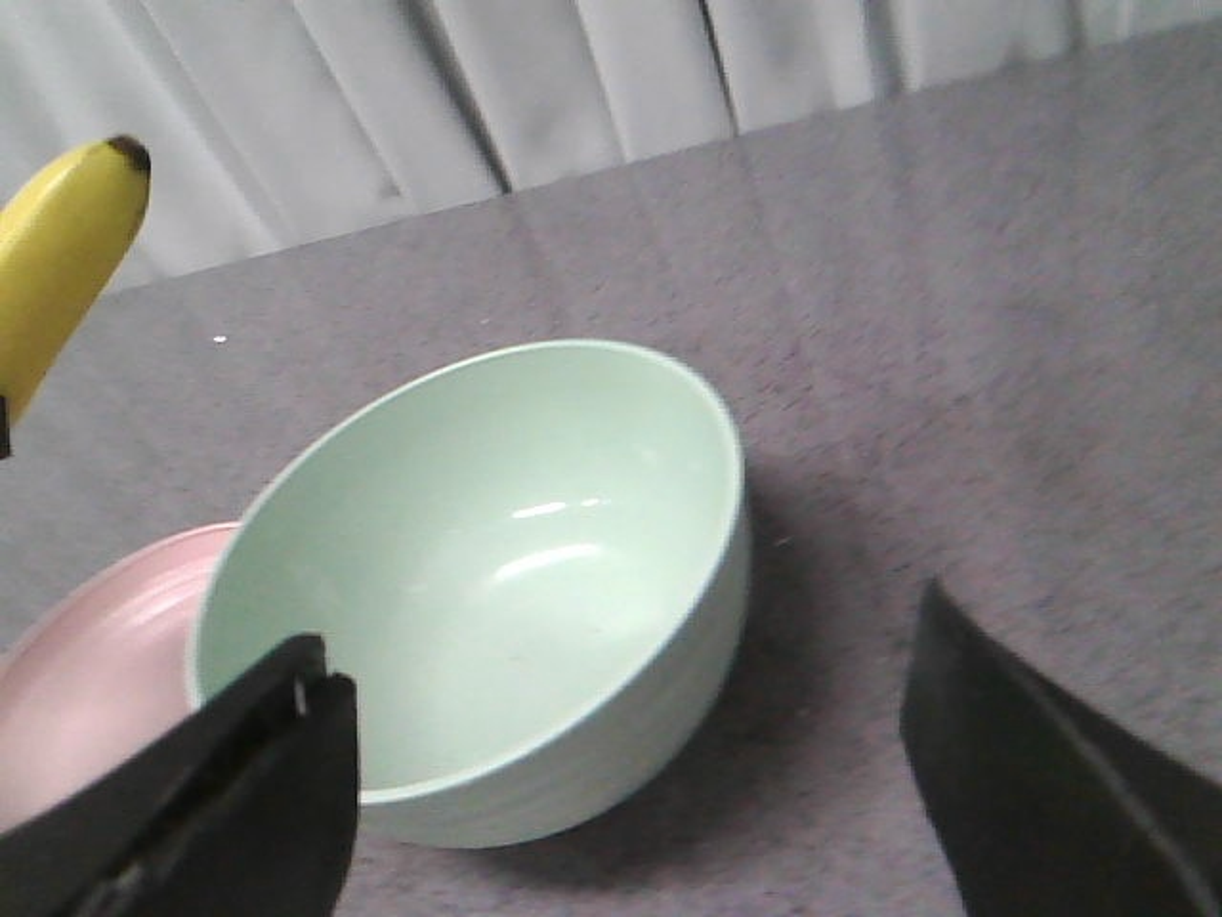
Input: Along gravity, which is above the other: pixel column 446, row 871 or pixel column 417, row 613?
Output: pixel column 417, row 613
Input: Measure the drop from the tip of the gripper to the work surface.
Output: approx. 20.2 cm
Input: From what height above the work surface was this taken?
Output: approx. 29.6 cm
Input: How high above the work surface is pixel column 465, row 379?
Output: approx. 9.6 cm
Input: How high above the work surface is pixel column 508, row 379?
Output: approx. 9.0 cm
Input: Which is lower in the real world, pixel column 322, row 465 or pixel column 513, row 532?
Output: pixel column 513, row 532
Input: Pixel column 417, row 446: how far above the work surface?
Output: approx. 7.9 cm
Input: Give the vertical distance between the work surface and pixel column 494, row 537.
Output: approx. 3.2 cm
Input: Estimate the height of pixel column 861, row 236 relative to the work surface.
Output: approx. 0.0 cm
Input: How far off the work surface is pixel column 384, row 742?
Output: approx. 2.9 cm
